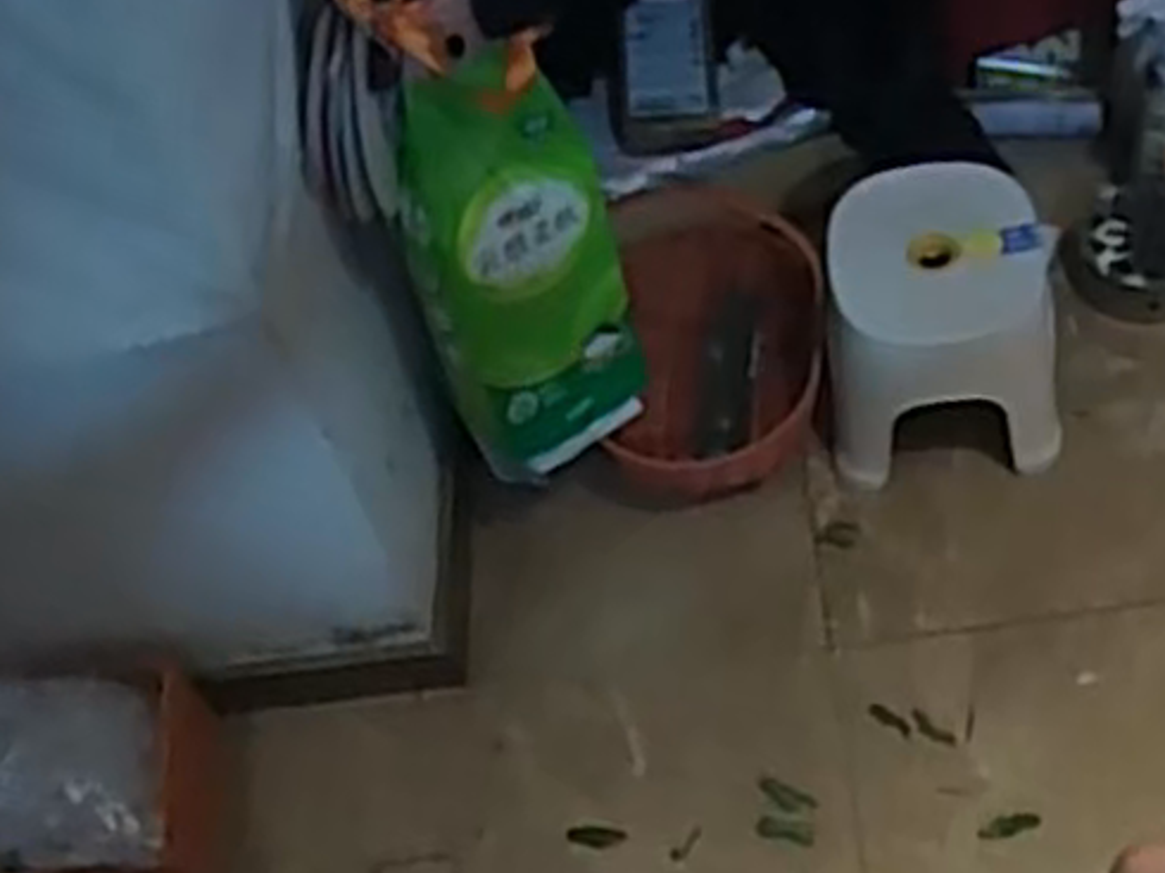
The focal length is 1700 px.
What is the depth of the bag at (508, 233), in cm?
140.6
